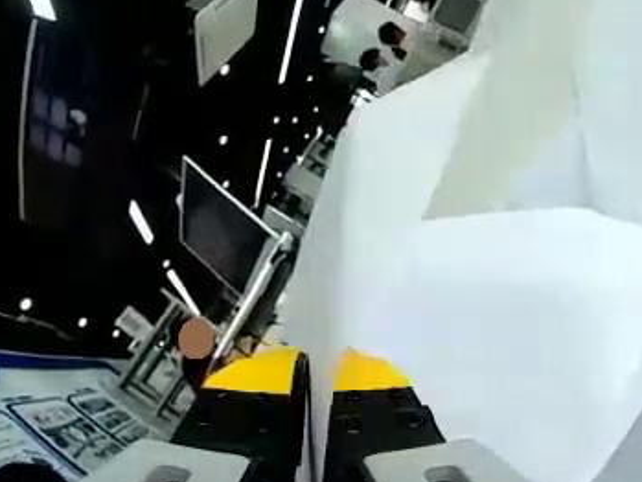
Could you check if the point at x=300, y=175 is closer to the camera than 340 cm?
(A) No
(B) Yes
A
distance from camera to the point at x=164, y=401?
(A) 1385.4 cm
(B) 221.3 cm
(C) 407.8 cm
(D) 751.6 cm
C
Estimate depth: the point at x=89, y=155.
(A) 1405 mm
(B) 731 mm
B
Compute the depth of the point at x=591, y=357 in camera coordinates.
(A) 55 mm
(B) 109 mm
B
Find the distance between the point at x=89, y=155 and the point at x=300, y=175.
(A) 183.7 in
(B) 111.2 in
A
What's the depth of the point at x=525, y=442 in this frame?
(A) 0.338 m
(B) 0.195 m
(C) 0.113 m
C
